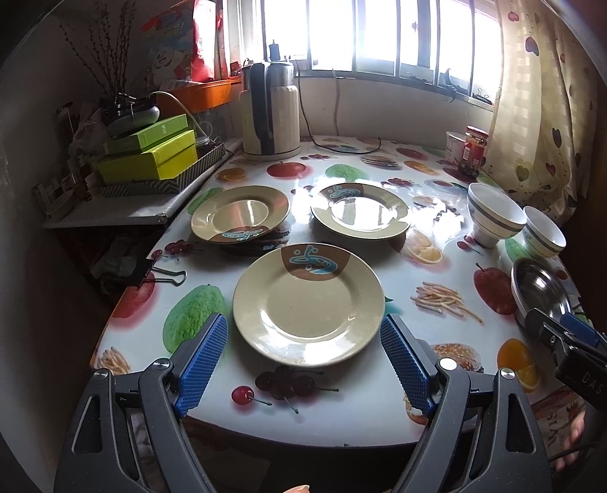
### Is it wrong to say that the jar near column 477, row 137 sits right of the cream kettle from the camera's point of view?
no

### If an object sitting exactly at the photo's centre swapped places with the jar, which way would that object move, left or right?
right

